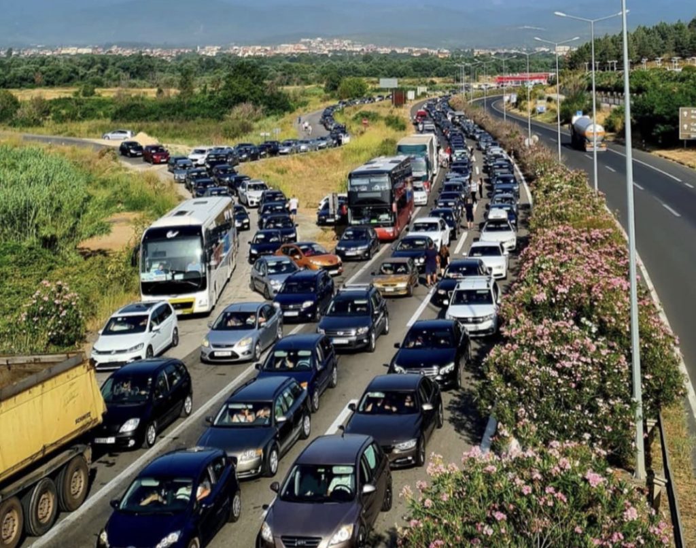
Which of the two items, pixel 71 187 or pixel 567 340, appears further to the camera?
pixel 71 187

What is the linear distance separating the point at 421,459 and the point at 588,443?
3.45 metres

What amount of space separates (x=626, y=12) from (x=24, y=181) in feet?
102

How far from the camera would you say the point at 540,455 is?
10.4 meters

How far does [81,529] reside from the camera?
1526cm

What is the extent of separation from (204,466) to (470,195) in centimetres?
3879

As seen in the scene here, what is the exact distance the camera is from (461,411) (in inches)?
798

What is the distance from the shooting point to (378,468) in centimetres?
1466

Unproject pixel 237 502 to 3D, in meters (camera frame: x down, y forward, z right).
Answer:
(3.60, 15.14, -1.74)

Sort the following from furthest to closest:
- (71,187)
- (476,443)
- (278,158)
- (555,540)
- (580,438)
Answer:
(278,158)
(71,187)
(476,443)
(580,438)
(555,540)

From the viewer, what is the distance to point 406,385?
18188 mm

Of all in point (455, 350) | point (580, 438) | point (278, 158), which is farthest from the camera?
point (278, 158)

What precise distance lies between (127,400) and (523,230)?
29.4m

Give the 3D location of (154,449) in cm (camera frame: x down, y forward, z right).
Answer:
(342, 1881, -378)

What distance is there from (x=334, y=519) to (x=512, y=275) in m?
22.9

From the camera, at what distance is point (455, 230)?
44.8 metres

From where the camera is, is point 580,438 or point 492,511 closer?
point 492,511

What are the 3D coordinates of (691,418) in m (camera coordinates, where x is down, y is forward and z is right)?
(2.92, 19.47, 6.95)

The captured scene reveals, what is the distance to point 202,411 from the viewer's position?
21.3 m

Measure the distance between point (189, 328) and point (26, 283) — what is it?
242 inches

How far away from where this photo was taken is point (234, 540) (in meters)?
14.4

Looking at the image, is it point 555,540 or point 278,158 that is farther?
point 278,158

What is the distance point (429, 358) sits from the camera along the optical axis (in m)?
21.8
